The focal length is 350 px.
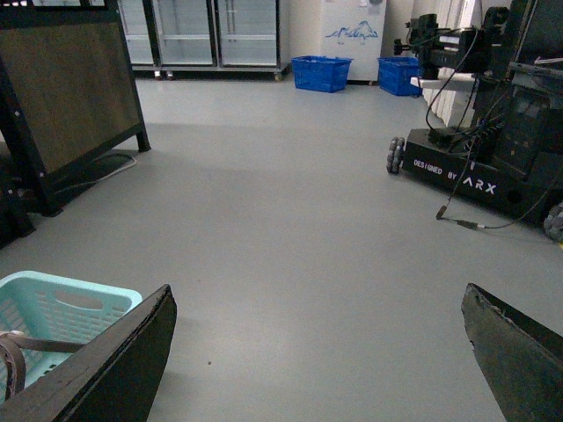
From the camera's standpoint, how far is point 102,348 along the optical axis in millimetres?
73

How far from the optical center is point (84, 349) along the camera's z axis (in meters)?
0.07

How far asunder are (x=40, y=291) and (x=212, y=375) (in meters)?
0.36

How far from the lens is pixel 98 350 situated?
0.07m

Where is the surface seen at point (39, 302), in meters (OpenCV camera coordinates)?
(-0.450, 0.163, 0.643)

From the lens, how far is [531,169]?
1.06m

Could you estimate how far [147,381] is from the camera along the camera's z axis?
8.3 centimetres

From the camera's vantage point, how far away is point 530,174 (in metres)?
1.07

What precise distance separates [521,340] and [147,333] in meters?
0.09

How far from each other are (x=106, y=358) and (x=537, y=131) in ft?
4.09

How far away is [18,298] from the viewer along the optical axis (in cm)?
62.1

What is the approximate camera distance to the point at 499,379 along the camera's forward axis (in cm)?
8.4

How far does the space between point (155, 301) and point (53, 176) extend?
1381mm

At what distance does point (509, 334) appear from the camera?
0.262ft

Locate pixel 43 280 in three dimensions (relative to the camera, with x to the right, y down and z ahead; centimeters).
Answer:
(-42.8, 11.7, 62.3)

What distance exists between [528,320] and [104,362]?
95mm

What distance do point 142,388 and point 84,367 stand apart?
1.8cm

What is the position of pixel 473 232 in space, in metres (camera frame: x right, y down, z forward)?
(0.611, 0.056, 1.110)
